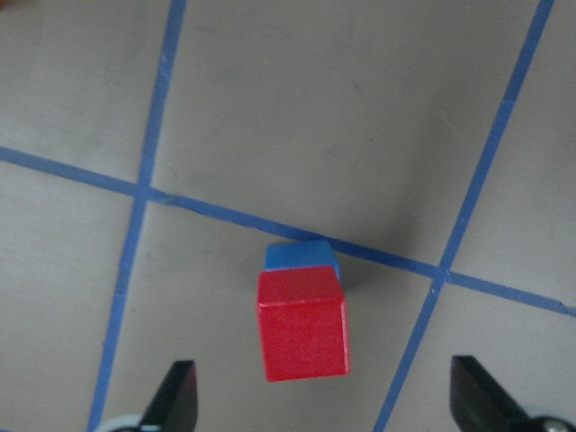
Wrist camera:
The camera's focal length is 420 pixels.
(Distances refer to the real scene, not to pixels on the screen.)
[INFO] the point at [276, 78] to the point at [254, 69] straight line: 0.016 m
[INFO] the point at [241, 266] camera range: 0.322 m
[INFO] the point at [346, 361] depth: 0.234 m
[INFO] the point at [467, 245] depth (from camera): 0.324 m
[INFO] the point at [240, 224] depth: 0.314 m
[INFO] the point at [511, 184] observed depth: 0.313 m
[INFO] the point at [241, 266] ↔ the point at [240, 224] distance: 0.034 m
